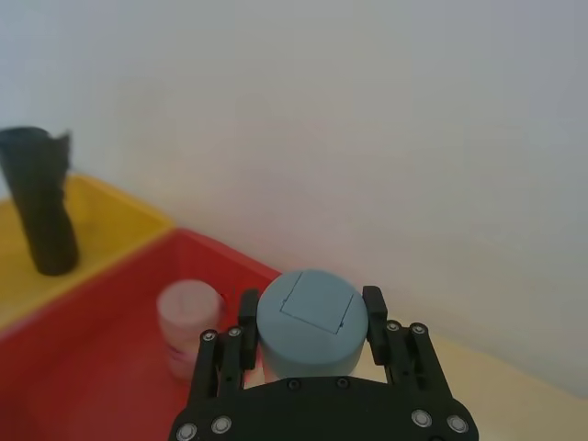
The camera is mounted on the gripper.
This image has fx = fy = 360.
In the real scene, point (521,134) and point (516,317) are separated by 7 inches, point to point.
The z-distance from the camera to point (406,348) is 6 inches.
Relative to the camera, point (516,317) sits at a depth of 13 inches.
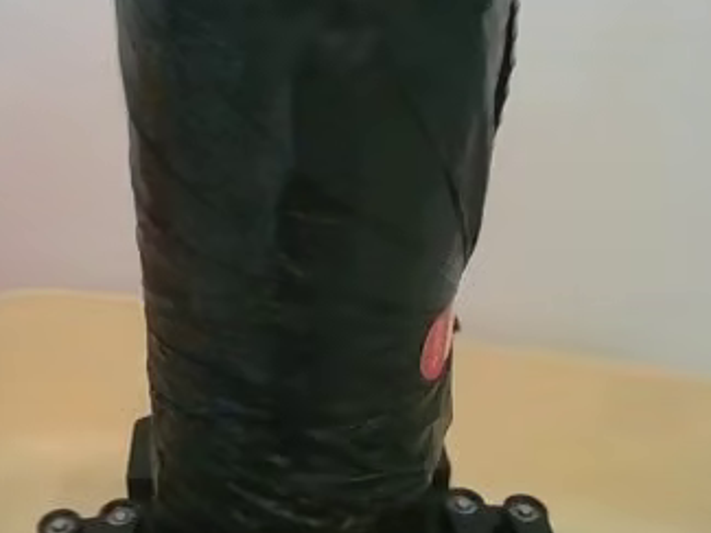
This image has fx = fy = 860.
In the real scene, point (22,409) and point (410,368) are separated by 12 inches, point to point.
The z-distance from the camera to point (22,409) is 15 inches.
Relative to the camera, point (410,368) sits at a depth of 5 inches.
